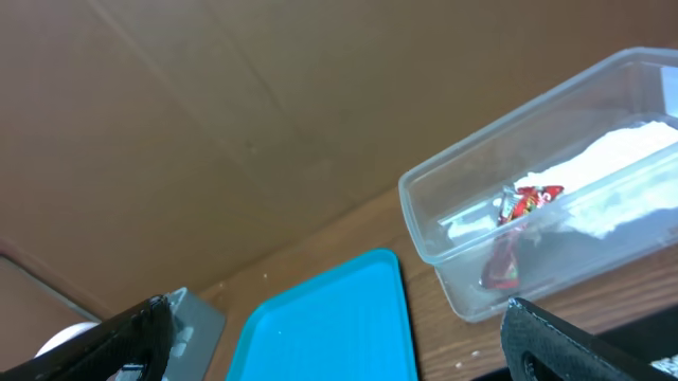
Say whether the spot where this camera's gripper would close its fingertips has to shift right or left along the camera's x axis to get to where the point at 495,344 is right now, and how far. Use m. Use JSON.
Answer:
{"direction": "right", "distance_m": 0.159}

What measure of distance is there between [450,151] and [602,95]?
19.5 cm

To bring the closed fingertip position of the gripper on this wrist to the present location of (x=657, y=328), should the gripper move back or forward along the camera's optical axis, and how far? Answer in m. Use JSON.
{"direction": "forward", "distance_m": 0.153}

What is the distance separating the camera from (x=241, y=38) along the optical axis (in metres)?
0.585

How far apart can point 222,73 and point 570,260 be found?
1.931 feet

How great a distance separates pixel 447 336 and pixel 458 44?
1.506ft

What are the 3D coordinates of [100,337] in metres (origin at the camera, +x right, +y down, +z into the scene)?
(-0.048, 0.030, 0.069)

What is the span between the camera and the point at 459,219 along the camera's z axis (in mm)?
505

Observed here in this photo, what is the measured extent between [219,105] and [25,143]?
0.436 metres

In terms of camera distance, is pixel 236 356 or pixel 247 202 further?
pixel 247 202

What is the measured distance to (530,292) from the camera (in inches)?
13.92

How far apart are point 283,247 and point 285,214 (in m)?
0.092

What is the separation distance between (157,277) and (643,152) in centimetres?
97.3

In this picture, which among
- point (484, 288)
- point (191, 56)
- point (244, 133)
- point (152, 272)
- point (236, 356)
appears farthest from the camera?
point (152, 272)

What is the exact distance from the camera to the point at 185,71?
2.018ft

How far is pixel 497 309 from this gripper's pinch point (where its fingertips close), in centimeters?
33.1

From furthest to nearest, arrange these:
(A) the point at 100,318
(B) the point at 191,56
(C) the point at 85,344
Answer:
(A) the point at 100,318, (B) the point at 191,56, (C) the point at 85,344

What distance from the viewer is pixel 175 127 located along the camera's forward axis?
0.667m

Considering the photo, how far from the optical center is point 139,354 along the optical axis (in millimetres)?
80

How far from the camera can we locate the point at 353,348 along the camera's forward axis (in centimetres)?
43.9

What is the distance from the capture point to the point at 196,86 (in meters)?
0.628

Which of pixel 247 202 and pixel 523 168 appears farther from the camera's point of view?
pixel 247 202

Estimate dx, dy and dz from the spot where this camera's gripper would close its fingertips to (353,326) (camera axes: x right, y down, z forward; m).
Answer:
(0.024, 0.153, 0.373)

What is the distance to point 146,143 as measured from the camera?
68.7cm

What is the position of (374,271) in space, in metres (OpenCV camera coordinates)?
(0.059, 0.128, 0.531)

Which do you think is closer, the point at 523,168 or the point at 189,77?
the point at 523,168

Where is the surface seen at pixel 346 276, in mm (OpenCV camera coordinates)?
(18, 144, 563)
